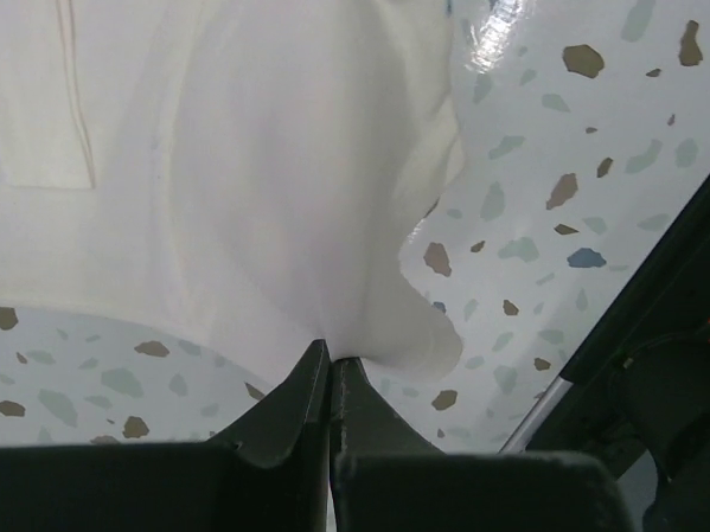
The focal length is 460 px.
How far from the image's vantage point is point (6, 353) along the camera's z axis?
287mm

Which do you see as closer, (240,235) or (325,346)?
(325,346)

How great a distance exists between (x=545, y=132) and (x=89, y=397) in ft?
1.043

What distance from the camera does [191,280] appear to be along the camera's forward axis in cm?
25.7

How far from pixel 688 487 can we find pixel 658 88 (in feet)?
0.575

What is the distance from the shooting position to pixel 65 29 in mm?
205

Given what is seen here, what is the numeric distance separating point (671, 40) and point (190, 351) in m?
0.298

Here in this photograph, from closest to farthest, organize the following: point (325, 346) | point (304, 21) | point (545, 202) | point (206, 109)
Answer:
point (325, 346) → point (304, 21) → point (206, 109) → point (545, 202)

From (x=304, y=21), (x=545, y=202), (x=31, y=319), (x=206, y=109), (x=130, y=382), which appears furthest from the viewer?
(x=130, y=382)

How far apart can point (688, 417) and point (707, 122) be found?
14.2 cm

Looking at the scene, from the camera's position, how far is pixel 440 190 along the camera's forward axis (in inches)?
9.29

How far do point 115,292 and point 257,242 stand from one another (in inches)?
3.70

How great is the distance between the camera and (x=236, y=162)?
224mm

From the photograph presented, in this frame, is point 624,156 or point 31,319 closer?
point 624,156

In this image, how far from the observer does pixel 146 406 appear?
305mm

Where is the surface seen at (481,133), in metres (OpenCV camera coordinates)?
(0.061, -0.064, 0.224)

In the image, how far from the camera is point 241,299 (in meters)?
0.260

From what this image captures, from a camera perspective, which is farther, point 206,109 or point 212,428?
point 212,428

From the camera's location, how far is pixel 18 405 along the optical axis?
1.004 feet

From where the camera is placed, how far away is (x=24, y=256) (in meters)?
0.255

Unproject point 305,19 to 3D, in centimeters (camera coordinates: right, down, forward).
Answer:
(-2.1, -10.3, 19.3)

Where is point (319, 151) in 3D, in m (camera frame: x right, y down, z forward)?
(-0.016, -0.052, 0.211)

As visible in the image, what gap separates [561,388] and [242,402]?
20.7 cm
